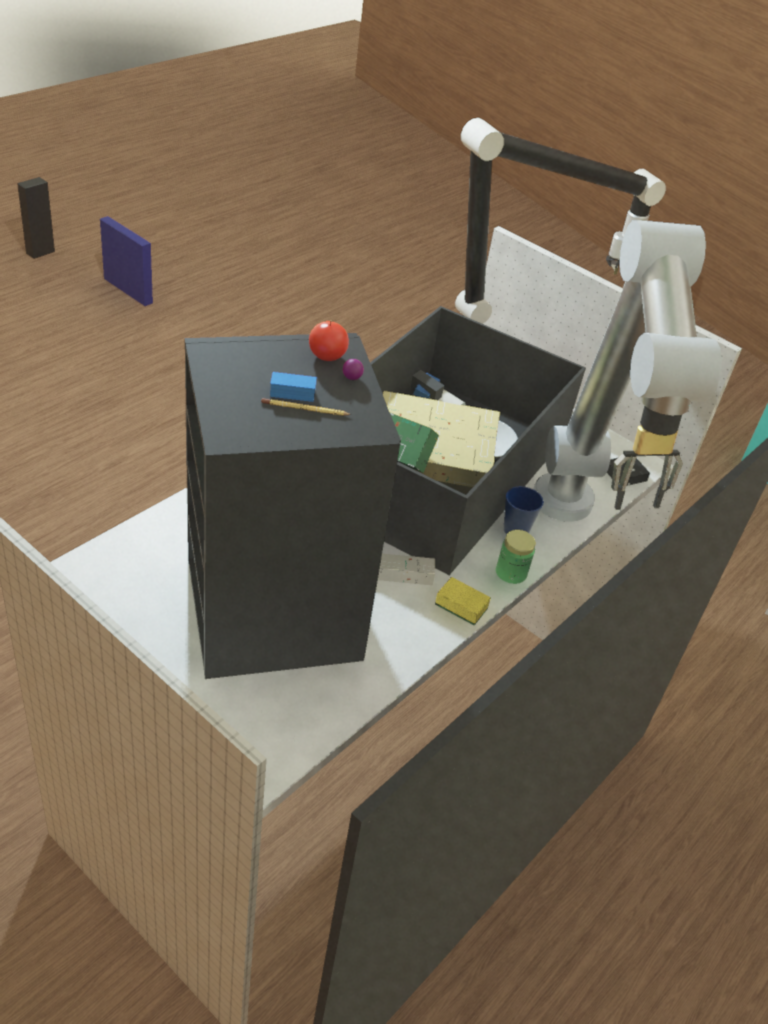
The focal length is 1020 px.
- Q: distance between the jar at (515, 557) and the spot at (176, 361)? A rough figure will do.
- 2.5 meters
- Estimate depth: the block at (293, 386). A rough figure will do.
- 1.6 meters
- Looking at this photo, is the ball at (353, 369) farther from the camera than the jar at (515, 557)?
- no
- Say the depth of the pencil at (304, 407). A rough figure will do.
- 1.6 meters
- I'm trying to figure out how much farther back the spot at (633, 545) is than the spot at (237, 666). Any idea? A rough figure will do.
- 1.0 meters
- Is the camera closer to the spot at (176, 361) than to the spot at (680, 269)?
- no
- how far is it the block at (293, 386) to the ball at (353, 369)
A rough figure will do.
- 0.1 meters
